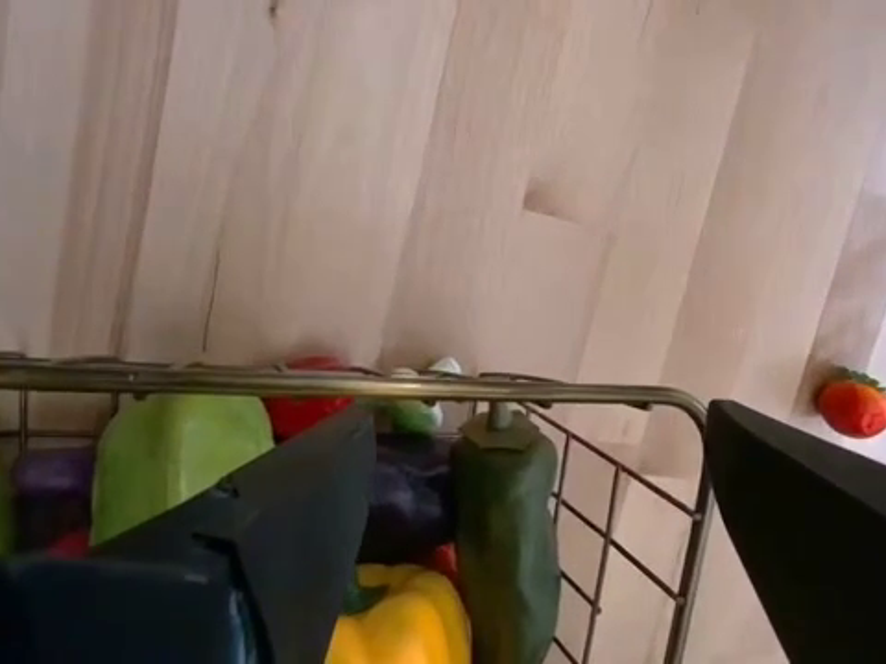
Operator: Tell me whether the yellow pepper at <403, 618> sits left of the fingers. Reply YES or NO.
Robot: YES
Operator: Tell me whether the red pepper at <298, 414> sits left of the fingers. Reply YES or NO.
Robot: YES
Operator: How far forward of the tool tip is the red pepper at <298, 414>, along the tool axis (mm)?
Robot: 102 mm
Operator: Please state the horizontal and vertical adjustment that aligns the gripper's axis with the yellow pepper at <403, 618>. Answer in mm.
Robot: left by 35 mm and down by 97 mm
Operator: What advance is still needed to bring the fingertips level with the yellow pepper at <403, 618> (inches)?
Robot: 2.0 in
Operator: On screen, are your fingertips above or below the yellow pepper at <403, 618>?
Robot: above
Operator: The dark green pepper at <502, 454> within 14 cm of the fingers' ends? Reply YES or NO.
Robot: YES
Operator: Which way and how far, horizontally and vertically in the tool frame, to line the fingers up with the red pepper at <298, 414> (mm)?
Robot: left by 78 mm and down by 51 mm
